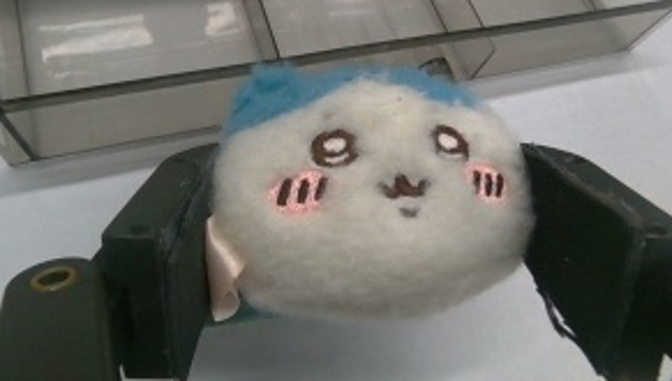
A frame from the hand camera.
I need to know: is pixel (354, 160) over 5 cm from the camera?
Yes

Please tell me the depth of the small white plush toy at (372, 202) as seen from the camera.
7.3 cm

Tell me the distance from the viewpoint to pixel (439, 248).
7.4 cm

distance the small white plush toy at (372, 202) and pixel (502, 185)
2.3 cm

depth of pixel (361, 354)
13.5 cm

